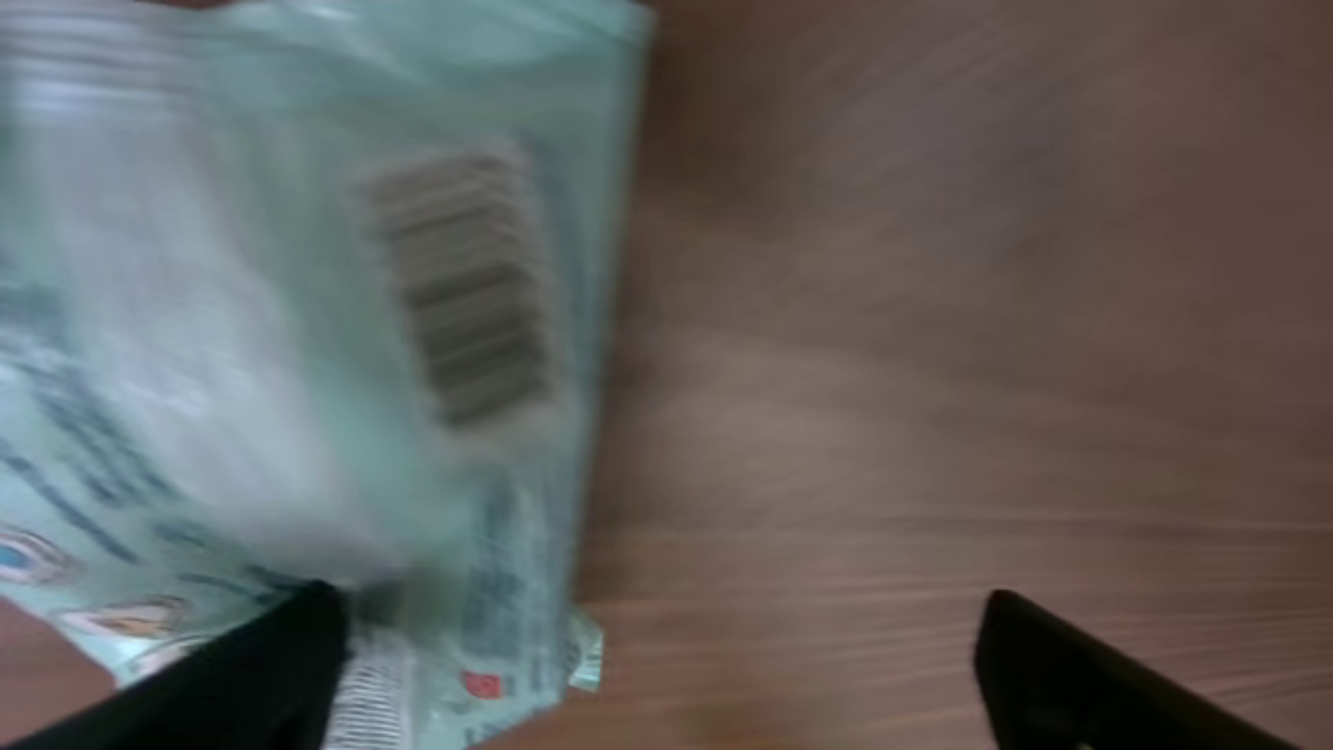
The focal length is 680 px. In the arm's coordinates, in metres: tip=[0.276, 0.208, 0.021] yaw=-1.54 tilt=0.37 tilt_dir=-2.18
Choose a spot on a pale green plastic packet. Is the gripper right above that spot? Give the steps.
Pale green plastic packet: at (313, 188)
Spot straight below the gripper: (602, 451)
Gap right in the picture ≈ -0.033 m
Gap up in the picture ≈ 0.055 m
Picture right, in the arm's axes = (cos(yaw), sin(yaw)) = (cos(-1.54), sin(-1.54)) = (0.031, -1.000)
Picture up, in the arm's axes = (-sin(yaw), cos(yaw)) = (1.000, 0.031)
Move = gap right × picture right + gap up × picture up = -0.033 × (0.031, -1.000) + 0.055 × (1.000, 0.031) = (0.054, 0.035) m
Goal = tip + move = (0.276, 0.208) + (0.054, 0.035) = (0.330, 0.243) m
Distance to move = √(0.054² + 0.035²) = 0.064 m
Lined up (within 0.02 m)? 0.064 ≥ 0.02, so no
